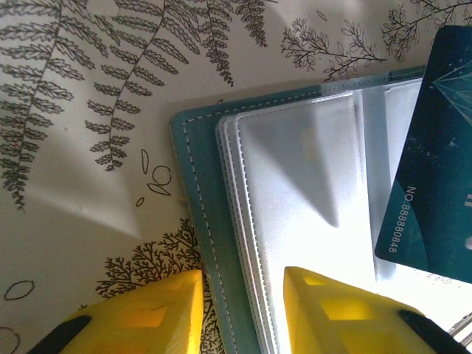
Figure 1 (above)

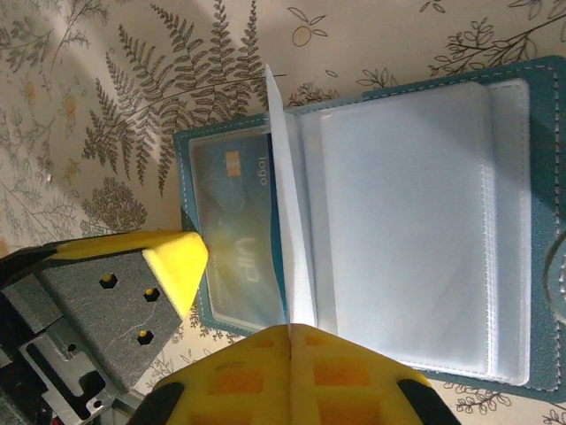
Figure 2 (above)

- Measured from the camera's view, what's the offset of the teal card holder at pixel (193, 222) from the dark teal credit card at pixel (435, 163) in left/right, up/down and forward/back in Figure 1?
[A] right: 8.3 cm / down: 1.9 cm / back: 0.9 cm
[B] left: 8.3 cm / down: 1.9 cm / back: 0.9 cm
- B
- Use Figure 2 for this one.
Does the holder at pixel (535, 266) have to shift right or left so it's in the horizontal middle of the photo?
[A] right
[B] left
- B
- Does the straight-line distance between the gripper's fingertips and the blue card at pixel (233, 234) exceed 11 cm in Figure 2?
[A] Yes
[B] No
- B
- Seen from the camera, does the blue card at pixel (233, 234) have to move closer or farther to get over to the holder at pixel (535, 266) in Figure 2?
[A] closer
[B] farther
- A
